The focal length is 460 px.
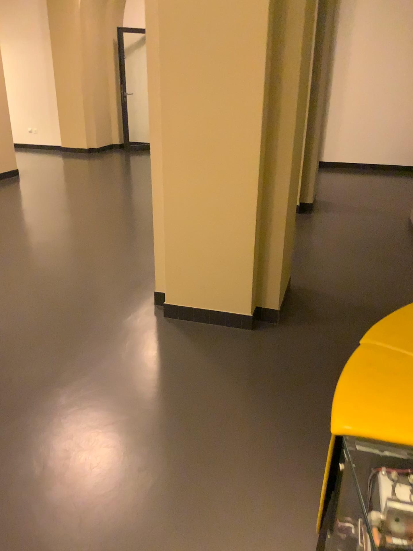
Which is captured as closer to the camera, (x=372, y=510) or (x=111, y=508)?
(x=372, y=510)

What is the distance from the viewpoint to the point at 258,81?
217 cm

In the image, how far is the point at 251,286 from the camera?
2.62 m

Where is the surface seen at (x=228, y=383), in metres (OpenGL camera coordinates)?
(0.11, -0.55, -2.23)

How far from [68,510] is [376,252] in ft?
10.7

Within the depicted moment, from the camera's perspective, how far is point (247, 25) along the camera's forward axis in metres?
2.12

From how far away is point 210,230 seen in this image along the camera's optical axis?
2.54 m

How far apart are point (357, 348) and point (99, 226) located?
3.30 m

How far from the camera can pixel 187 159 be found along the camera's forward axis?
243 cm

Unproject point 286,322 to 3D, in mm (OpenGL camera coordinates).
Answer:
(489, -324, -2773)

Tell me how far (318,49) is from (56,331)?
3.68 metres

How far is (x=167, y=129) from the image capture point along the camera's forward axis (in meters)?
2.45

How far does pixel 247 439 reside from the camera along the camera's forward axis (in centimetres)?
188

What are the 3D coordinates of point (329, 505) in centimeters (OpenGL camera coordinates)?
(36, -69, -132)

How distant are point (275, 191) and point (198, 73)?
0.72 meters

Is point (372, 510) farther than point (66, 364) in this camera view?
No

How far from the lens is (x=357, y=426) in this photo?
1.25 m

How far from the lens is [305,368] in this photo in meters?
2.35

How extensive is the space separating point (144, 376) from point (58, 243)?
213 cm

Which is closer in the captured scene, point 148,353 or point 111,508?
point 111,508

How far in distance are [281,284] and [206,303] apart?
46 centimetres

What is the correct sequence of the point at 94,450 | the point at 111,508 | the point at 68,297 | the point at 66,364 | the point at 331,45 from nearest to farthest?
the point at 111,508 < the point at 94,450 < the point at 66,364 < the point at 68,297 < the point at 331,45

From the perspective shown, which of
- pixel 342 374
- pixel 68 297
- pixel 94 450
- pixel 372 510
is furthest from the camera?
pixel 68 297
